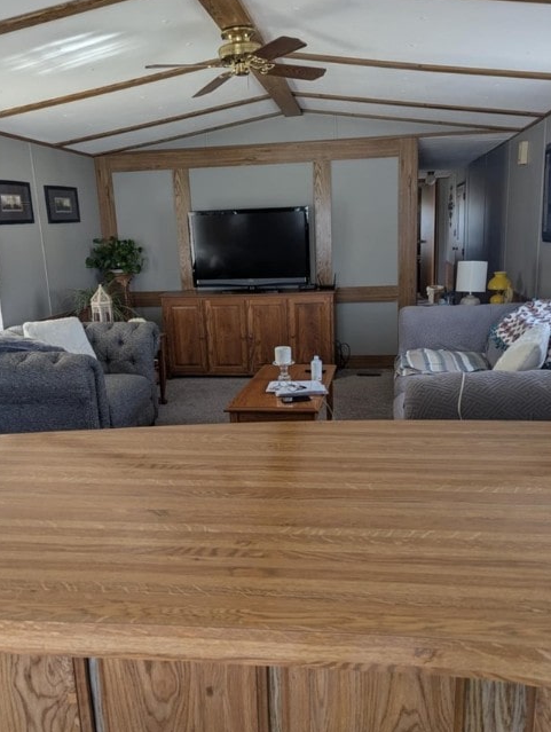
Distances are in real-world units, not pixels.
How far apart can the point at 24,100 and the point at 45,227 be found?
1.43 meters

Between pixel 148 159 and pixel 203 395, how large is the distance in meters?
2.67

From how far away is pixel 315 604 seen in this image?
0.69 metres

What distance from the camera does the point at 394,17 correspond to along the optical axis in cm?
289

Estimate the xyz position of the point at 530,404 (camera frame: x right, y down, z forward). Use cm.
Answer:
(95, 15, 215)

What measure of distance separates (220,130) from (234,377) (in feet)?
8.28

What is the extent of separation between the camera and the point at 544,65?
331 centimetres

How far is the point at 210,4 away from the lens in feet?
9.31

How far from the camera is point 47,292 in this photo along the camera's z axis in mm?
5202

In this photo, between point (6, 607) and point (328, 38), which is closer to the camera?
point (6, 607)

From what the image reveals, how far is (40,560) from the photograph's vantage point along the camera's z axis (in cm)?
81

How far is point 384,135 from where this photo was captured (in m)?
5.67

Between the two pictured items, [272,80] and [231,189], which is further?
[231,189]

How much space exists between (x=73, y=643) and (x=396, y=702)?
41cm

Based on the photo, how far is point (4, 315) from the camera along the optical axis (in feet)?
15.1

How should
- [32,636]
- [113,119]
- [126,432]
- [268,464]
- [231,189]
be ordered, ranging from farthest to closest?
1. [231,189]
2. [113,119]
3. [126,432]
4. [268,464]
5. [32,636]

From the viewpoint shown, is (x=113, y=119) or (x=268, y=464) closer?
(x=268, y=464)

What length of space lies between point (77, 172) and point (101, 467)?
17.7ft

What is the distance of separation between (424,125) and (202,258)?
98.9 inches

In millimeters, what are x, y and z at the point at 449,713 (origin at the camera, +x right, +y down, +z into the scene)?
(224, 446, 749)

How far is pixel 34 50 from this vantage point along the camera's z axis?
3.13 metres

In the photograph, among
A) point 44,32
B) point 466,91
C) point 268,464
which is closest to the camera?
point 268,464

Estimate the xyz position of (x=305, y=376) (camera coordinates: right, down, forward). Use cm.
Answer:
(20, 7, 387)
